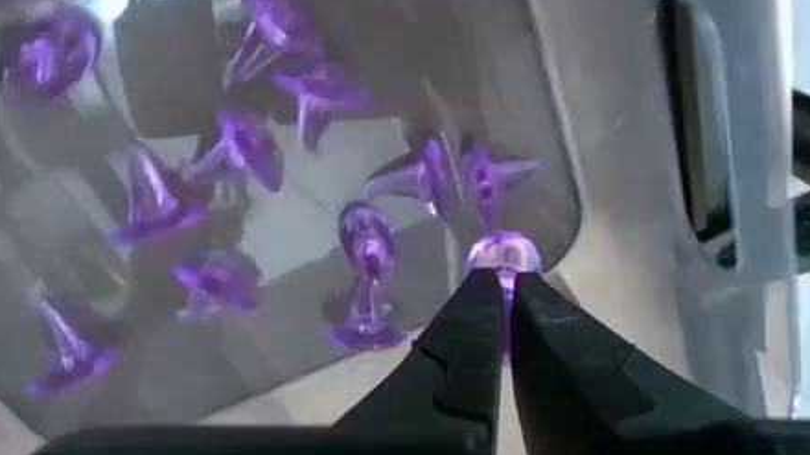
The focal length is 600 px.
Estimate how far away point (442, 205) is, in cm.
16.9
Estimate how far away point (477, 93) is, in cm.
15.9
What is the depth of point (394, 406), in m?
0.06
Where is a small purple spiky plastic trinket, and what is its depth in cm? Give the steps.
Position in the image: (46, 61)
Opposite edges: (17, 95), (87, 15)
Apparent span = sqrt((87 - 17)^2 + (95 - 15)^2) = 106 px
Physical span ≈ 2.5 cm
Depth = focal length * physical span / apparent span = 600 * 2.5 / 106 = 14.2 cm
